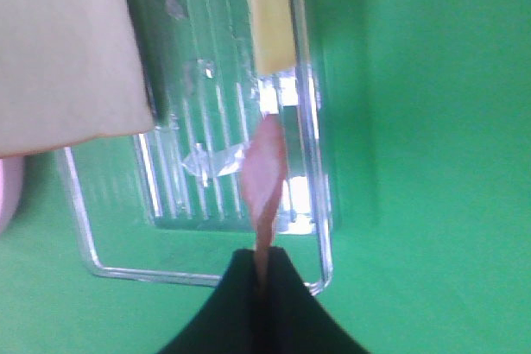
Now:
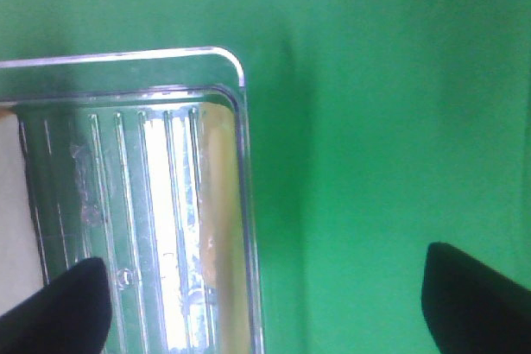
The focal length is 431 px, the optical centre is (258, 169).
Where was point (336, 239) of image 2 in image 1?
[401, 2]
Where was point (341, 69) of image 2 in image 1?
out of view
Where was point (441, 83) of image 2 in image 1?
out of view
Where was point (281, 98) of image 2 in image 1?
out of view
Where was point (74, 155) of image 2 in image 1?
out of view
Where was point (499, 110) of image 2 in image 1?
out of view
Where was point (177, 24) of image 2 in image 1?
out of view
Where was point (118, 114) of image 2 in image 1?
out of view
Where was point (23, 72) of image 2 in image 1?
out of view
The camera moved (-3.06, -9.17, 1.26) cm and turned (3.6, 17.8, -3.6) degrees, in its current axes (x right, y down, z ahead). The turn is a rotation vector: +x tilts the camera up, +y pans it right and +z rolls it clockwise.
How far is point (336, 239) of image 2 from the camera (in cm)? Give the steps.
In image 1: (401, 2)
Lens distortion: small
With the camera's turn undone = (401, 2) rotated by (-3.6, -17.8, 3.6) degrees = (269, 45)
Shift in y = 45 - 239 = -194 px
Pixels from centre = 45 - 169 = -124 px
Depth = (focal length × move down - pixels from centre × move ahead) / shift = (431 × (-9.17) - (-124) × 1.26) / (-194) = (-3952.27 - (-156.24)) / (-194) = -3796.03 / (-194) = 19.6 cm
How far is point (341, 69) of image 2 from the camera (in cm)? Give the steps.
In image 1: out of view, so can't triangulate
Depth ≈ 18.3 cm
